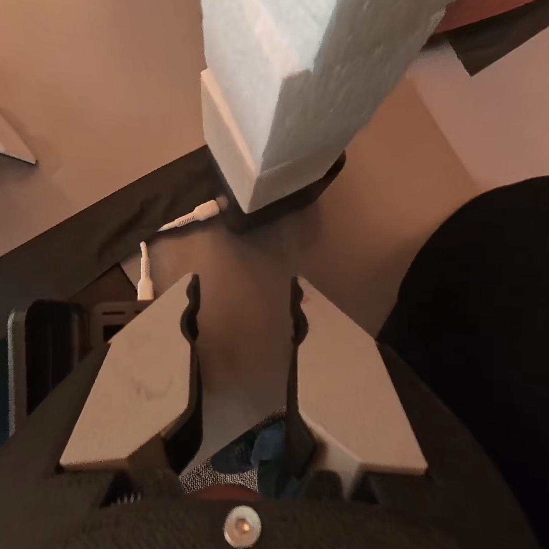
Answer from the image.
<question>The surface at column 142, row 189 or the surface at column 496, row 152: which one is nearer the camera?
A) the surface at column 142, row 189
B) the surface at column 496, row 152</question>
<answer>A</answer>
<question>How far apart, point to point, are the surface at column 496, row 152 and the surface at column 68, row 357?
A) 10.0 inches
B) 15.9 inches</question>
<answer>B</answer>
<question>Of the surface at column 329, row 370 and the surface at column 68, row 357, which lies nearer to the camera?
A) the surface at column 329, row 370
B) the surface at column 68, row 357</question>
<answer>A</answer>
<question>What depth would a depth sensor at the camera report for the surface at column 521, row 423?
A) 3.6 inches
B) 7.6 inches
C) 11.0 inches
D) 5.2 inches</question>
<answer>D</answer>
<question>From where this photo was taken, how far away is the surface at column 129, row 235?
A) 2.9 inches
B) 5.0 inches
C) 8.7 inches</question>
<answer>C</answer>
